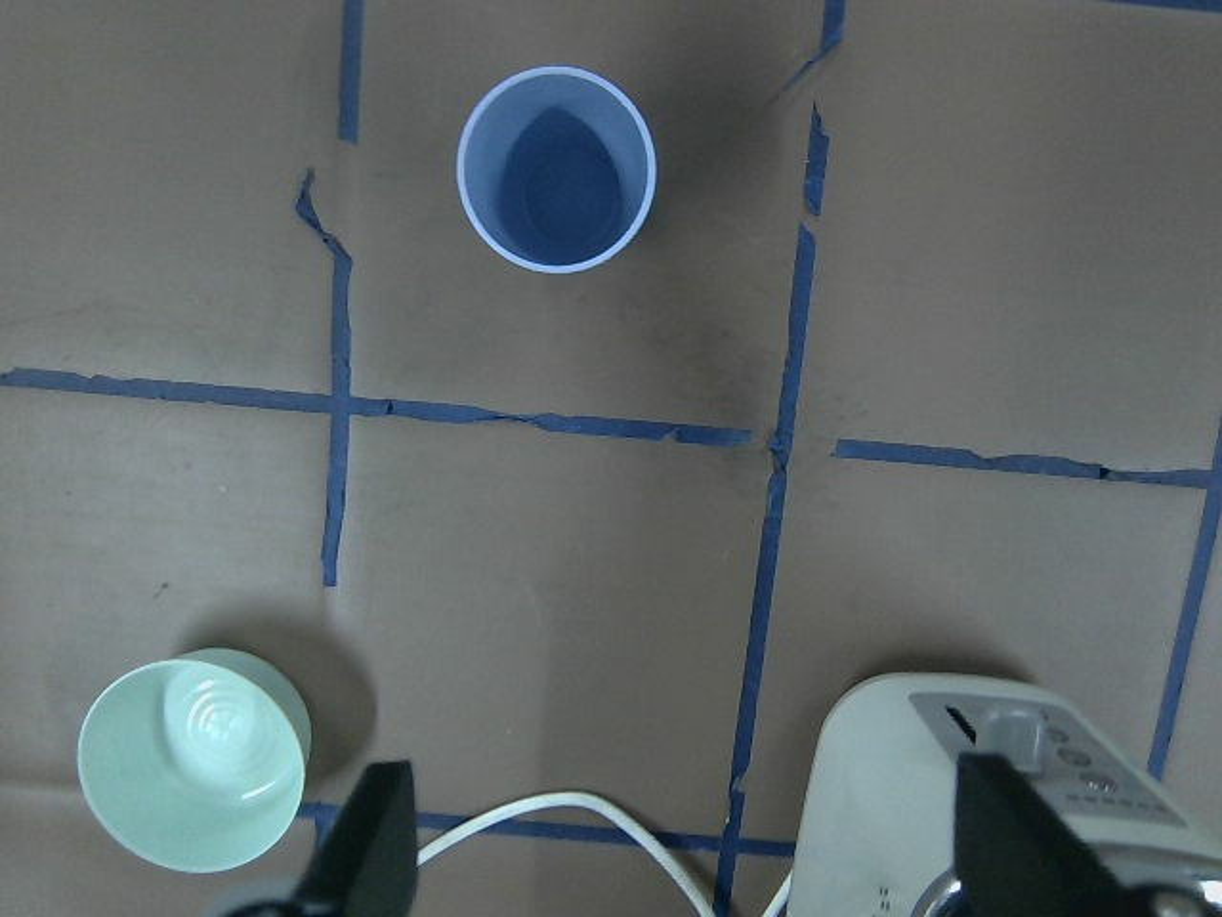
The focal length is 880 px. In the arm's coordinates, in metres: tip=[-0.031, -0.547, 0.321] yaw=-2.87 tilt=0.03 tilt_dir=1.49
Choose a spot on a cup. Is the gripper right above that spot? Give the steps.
Cup: pixel (193, 749)
Where the gripper would land: (644, 496)
Offset right in the picture ≈ -0.258 m
Offset up in the picture ≈ -0.145 m
Picture right, in the arm's axes = (cos(yaw), sin(yaw)) = (cos(-2.87), sin(-2.87)) = (-0.963, -0.268)
Picture up, in the arm's axes = (-sin(yaw), cos(yaw)) = (0.268, -0.963)
Move = offset right × picture right + offset up × picture up = -0.258 × (-0.963, -0.268) + (-0.145) × (0.268, -0.963) = (0.210, 0.209) m
Goal = tip + move = (-0.031, -0.547) + (0.210, 0.209) = (0.179, -0.338) m
Distance to move = √(0.210² + 0.209²) = 0.296 m
Lined up (within 0.02 m)? 0.296 ≥ 0.02, so no
